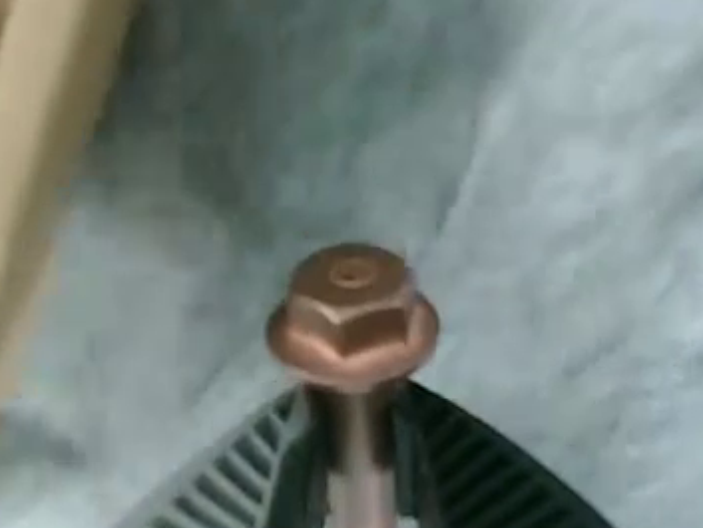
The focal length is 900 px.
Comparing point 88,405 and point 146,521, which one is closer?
point 146,521

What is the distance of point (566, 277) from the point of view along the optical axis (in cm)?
13.2

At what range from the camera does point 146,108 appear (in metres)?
0.13

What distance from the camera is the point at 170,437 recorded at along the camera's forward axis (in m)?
0.15

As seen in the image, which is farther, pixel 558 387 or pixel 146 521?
pixel 558 387

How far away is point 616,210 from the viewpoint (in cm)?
12.7

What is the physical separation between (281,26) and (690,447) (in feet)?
0.30

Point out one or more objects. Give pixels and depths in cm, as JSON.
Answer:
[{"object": "bolt", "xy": [357, 321], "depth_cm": 10.4}]

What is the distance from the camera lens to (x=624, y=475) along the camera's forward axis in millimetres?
147

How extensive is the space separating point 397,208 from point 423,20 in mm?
26

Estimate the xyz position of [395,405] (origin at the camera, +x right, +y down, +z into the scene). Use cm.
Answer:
(0.6, 1.8, 11.5)

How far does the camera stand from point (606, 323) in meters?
0.14

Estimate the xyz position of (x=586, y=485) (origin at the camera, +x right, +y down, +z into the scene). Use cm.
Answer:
(4.0, 3.8, 14.9)

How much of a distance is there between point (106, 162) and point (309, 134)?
0.03 meters

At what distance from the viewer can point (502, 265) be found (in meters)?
0.13

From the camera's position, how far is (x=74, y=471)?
0.514 feet

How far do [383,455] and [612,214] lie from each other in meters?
0.05
